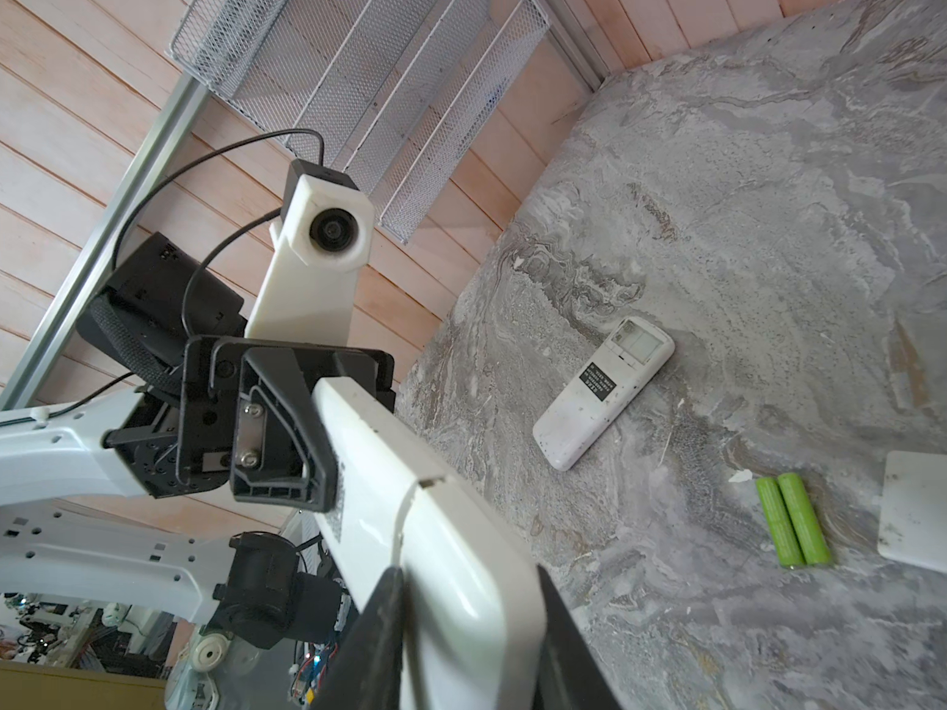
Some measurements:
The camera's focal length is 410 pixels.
The left/right gap between the gripper fingers and the loose white battery cover at x=944, y=516 measures 20.9 cm to the right.
Along where the gripper points, the separation between its tips and the loose white battery cover at x=944, y=516 is 6.4 cm.
